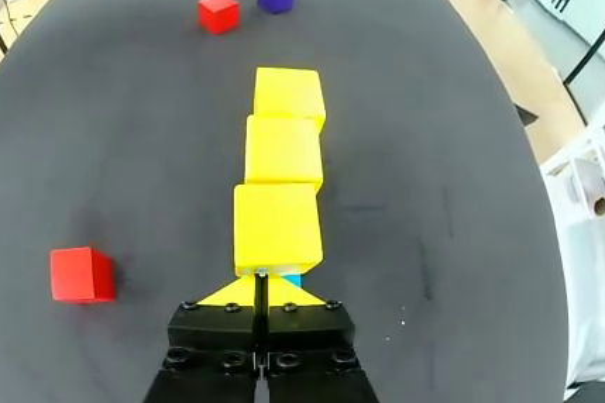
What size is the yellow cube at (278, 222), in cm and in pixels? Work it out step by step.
Actual size ≈ 3.2 cm
Endpoints: (278, 185), (278, 274)
Apparent size = 274 - 185 = 89 px
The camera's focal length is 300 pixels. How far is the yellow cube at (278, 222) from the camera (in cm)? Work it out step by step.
Depth = focal length · actual size / apparent size = 300 · 3.2 / 89 = 10.8 cm
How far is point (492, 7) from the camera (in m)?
2.239
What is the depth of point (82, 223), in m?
0.175
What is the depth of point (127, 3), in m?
0.299
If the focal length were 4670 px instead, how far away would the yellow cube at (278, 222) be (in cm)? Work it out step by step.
Depth = focal length · actual size / apparent size = 4670 · 3.2 / 89 = 167.9 cm
